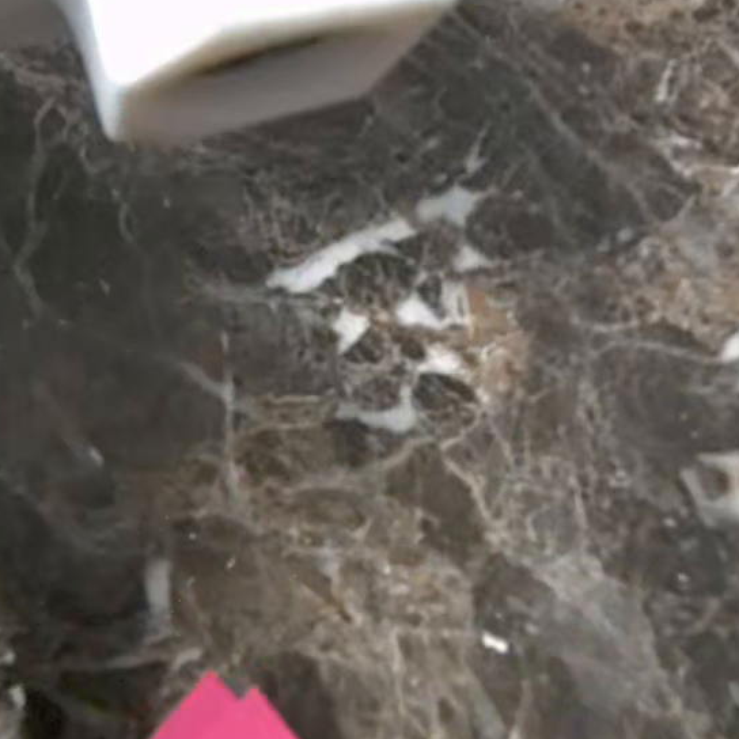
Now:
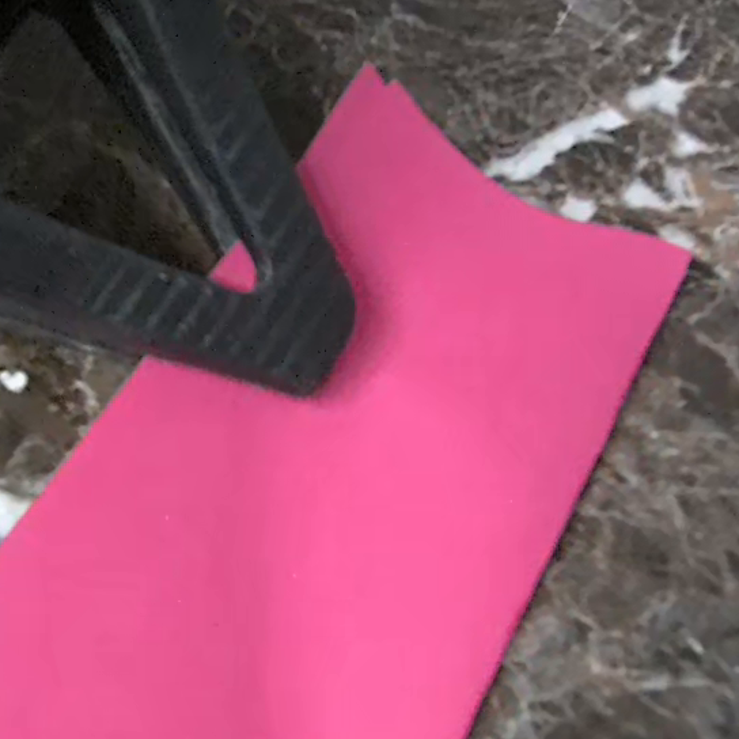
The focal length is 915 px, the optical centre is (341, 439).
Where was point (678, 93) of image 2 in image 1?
[469, 203]
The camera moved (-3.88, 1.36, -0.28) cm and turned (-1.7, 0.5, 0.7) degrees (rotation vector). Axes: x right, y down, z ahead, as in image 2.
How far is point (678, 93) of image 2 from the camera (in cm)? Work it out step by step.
Same point in image 1: (469, 203)
Lens distortion: small, but non-square pixels can throw off triangulation
Estimated depth ≈ 16.0 cm
